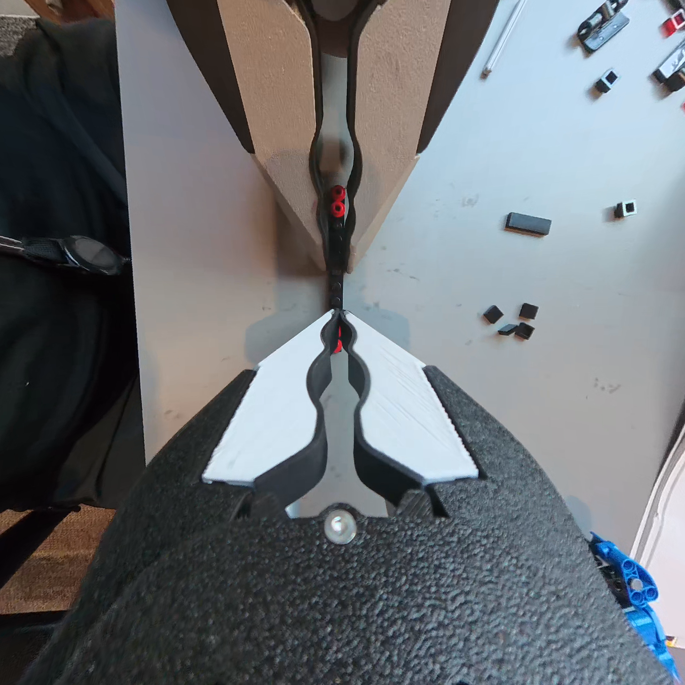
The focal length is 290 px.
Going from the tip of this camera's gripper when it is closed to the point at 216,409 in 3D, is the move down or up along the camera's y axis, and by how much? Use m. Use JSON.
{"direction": "down", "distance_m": 0.033}

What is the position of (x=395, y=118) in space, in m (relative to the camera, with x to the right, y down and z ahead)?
(0.018, -0.076, 0.098)

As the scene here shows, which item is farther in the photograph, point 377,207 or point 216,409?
point 377,207

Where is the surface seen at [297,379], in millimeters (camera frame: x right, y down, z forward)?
(-14, 12, 91)

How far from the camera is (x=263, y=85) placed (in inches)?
3.58

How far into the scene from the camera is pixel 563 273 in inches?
6.59

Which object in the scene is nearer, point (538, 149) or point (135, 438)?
point (538, 149)

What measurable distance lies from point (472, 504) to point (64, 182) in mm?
293

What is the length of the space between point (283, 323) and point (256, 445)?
0.330 ft

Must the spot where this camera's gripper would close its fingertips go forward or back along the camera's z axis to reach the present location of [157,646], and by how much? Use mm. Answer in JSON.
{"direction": "back", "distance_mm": 114}

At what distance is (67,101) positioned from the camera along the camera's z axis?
0.23 m

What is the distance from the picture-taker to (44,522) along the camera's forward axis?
0.35m

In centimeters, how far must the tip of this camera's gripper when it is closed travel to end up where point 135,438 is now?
23.3

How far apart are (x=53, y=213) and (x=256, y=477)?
233 millimetres

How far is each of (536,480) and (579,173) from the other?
183mm

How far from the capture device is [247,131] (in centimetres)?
10.0

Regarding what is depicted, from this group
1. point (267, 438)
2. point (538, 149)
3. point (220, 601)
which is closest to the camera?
point (220, 601)

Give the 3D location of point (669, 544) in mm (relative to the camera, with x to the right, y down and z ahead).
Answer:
(214, 133, 189)

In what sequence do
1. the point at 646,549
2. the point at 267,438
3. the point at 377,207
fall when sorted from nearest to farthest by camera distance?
1. the point at 267,438
2. the point at 377,207
3. the point at 646,549

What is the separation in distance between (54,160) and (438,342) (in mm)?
283

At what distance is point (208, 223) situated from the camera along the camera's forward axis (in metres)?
0.15

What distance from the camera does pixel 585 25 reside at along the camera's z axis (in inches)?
5.80

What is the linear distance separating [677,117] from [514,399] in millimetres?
180

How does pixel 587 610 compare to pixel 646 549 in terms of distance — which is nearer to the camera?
pixel 587 610

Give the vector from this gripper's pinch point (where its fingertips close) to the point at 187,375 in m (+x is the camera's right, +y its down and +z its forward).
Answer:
(-0.088, 0.033, 0.011)

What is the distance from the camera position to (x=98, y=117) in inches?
9.25

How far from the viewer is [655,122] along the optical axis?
160mm
